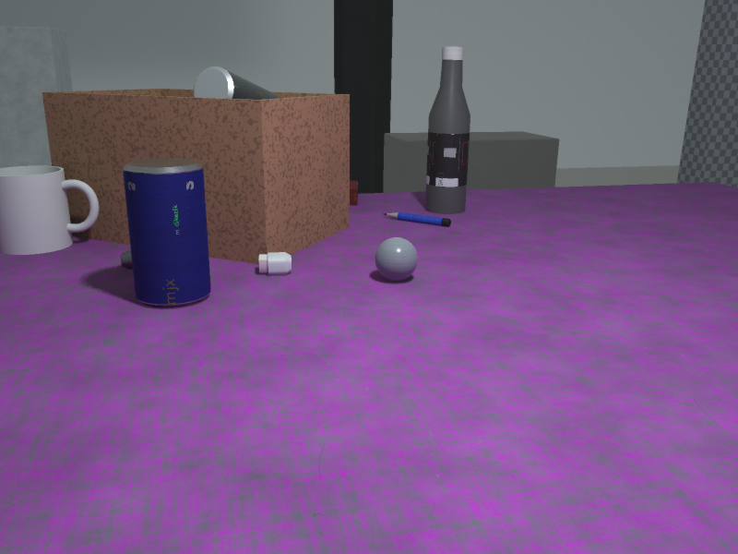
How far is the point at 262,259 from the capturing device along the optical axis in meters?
0.658

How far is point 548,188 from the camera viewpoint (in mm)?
1174

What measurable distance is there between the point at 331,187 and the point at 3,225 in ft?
1.212

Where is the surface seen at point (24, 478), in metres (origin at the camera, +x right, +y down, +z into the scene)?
(-0.175, 0.103, 0.334)

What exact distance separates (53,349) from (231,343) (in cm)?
12.9

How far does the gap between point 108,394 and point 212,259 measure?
1.018ft

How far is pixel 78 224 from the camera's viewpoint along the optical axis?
756 mm

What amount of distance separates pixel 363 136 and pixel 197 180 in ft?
5.254

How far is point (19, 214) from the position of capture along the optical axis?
0.712 meters

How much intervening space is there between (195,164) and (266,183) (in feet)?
0.408

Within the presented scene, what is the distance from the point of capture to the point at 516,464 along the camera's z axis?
351 millimetres

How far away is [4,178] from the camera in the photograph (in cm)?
69.9

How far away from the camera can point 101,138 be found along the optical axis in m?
0.744

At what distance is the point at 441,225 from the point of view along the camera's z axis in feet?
2.890

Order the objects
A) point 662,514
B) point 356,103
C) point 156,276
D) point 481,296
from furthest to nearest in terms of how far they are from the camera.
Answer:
point 356,103 → point 481,296 → point 156,276 → point 662,514

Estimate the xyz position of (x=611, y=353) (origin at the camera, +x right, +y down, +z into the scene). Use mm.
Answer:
(182, 57, 492)

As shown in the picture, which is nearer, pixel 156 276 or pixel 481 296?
pixel 156 276

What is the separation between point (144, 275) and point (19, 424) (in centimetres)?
19.8

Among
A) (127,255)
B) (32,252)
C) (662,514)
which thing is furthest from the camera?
(32,252)

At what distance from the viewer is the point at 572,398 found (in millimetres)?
423

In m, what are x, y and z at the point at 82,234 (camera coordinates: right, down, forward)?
(-0.348, -0.052, 0.797)

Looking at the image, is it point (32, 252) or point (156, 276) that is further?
point (32, 252)

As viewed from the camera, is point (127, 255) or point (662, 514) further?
point (127, 255)
